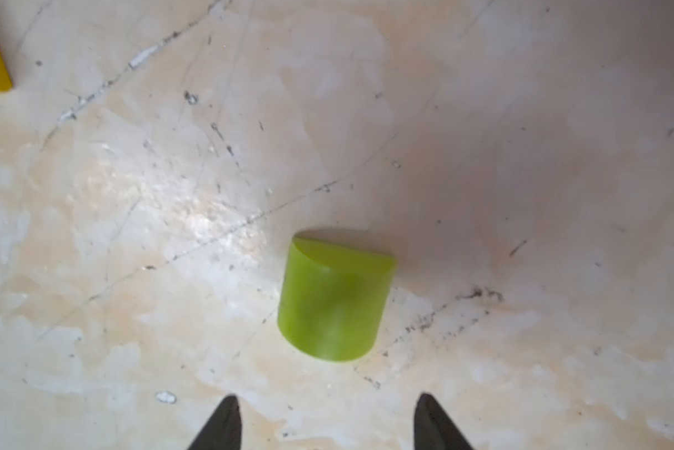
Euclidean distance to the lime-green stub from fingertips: 35 mm.
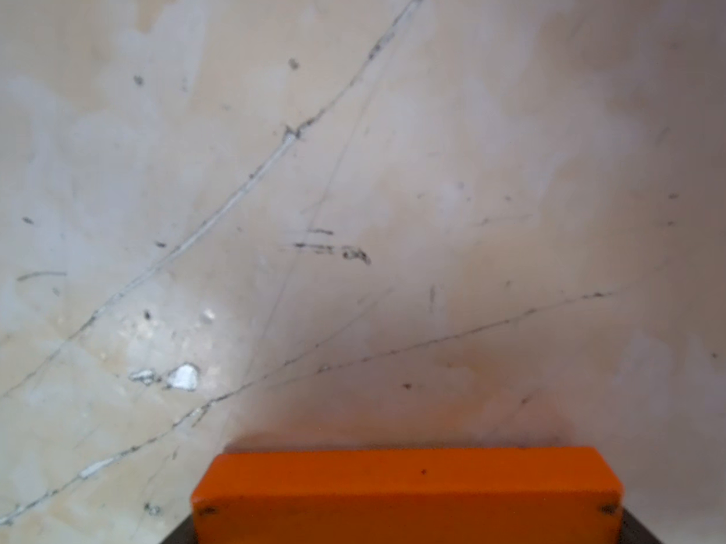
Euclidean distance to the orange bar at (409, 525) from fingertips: 16 mm.
